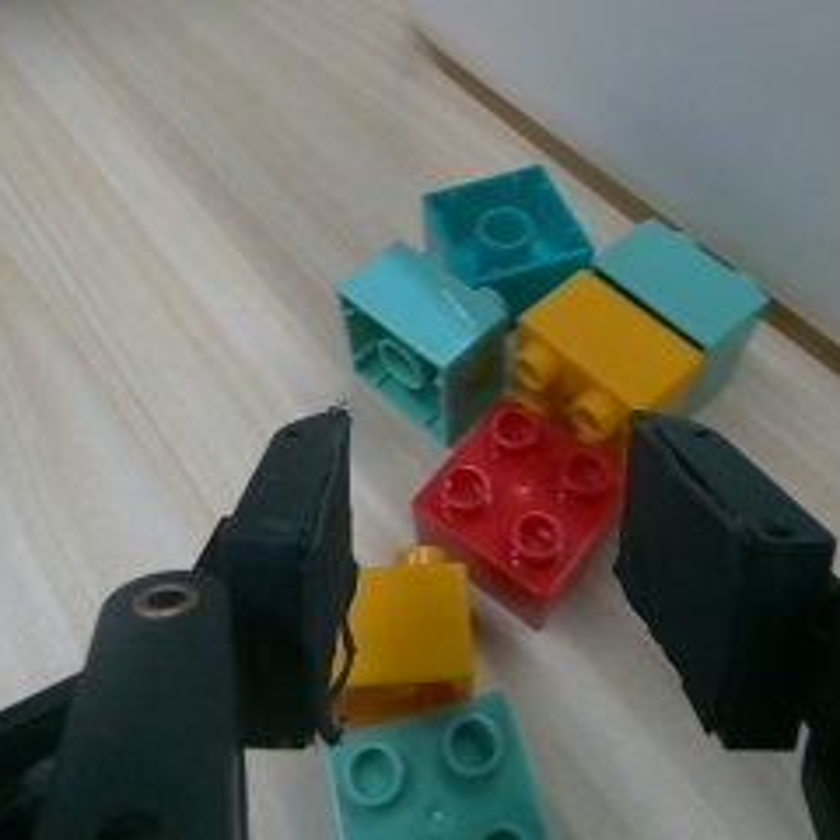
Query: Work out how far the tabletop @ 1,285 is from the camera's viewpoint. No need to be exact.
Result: Around 21 centimetres
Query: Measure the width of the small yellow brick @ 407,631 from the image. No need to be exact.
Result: Around 2 centimetres
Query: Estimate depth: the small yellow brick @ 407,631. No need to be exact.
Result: Around 12 centimetres
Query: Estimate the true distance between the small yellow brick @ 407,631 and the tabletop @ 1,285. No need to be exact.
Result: Around 16 centimetres
